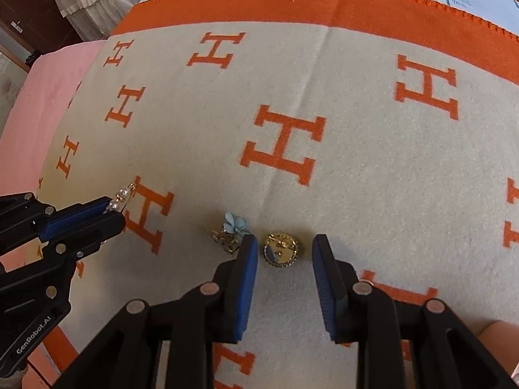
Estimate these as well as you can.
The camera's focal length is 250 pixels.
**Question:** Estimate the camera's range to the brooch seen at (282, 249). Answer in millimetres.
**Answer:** around 130mm

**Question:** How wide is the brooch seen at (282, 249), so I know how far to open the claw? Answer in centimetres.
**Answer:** around 1.9cm

